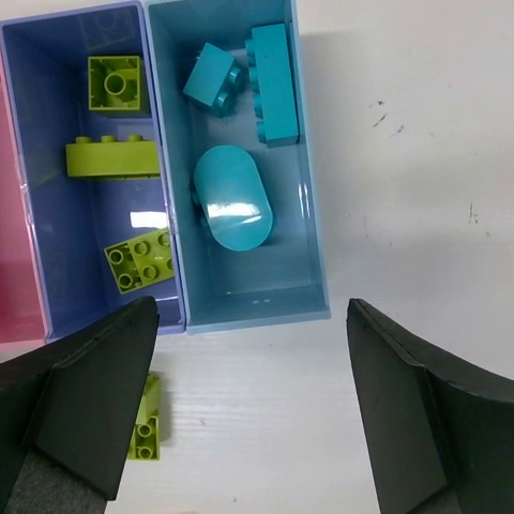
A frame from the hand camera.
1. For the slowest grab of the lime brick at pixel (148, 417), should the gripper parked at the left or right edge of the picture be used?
right
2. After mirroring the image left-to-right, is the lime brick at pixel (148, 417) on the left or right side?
right
